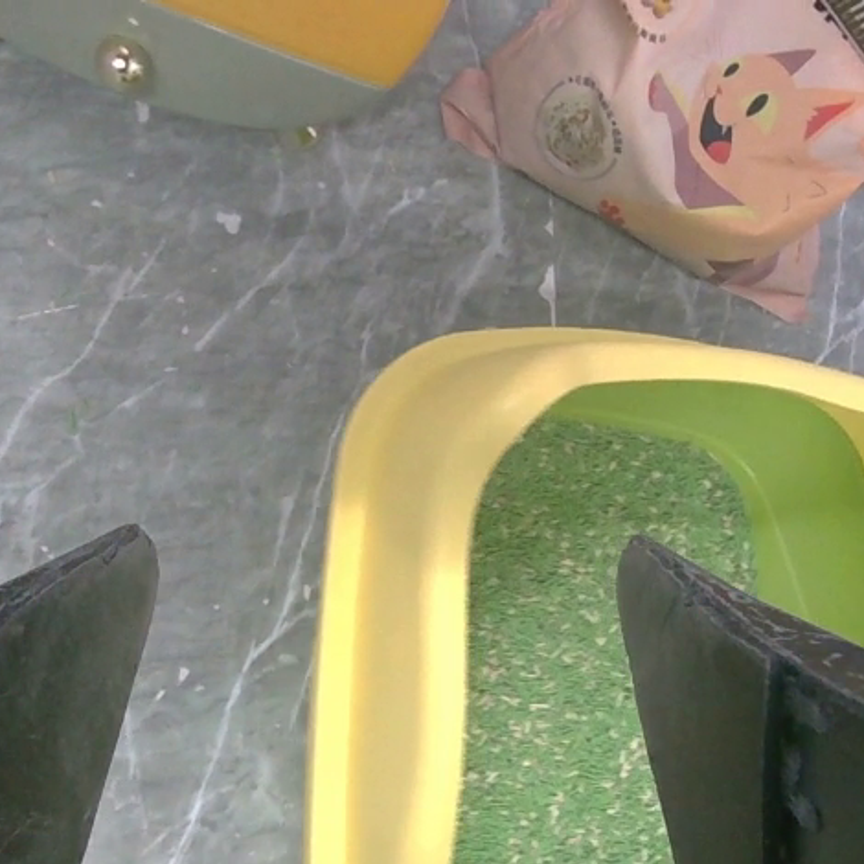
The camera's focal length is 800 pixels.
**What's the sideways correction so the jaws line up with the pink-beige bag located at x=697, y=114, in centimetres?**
14.1 to the right

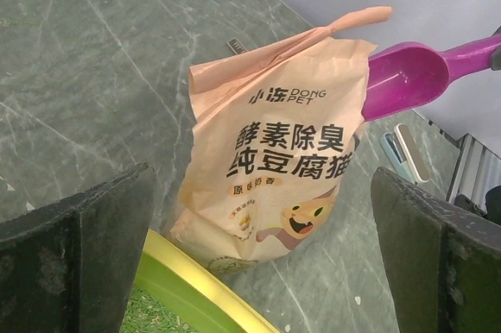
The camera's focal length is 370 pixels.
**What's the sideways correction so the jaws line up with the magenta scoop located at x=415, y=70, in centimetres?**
12.5 to the right

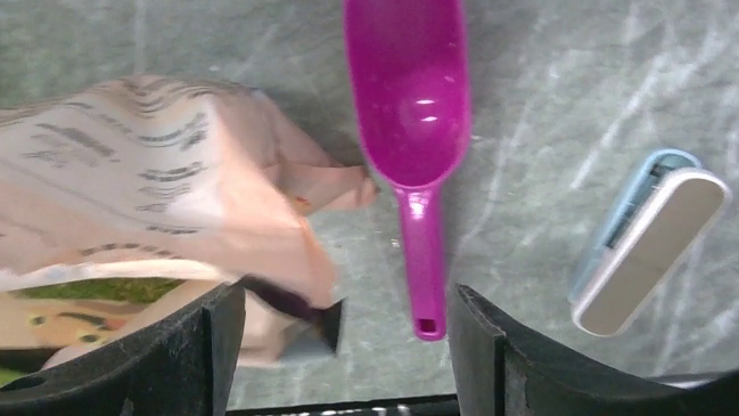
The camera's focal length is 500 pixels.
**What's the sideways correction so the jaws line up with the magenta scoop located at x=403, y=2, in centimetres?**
2.3 to the right

